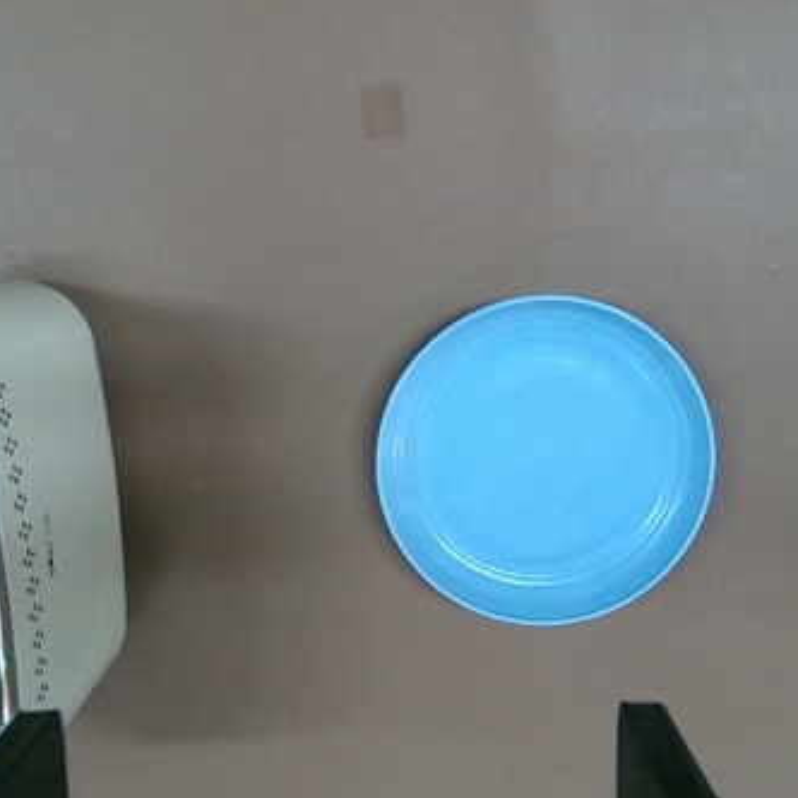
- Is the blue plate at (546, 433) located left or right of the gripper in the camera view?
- right
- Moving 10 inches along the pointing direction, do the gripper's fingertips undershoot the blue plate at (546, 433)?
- yes
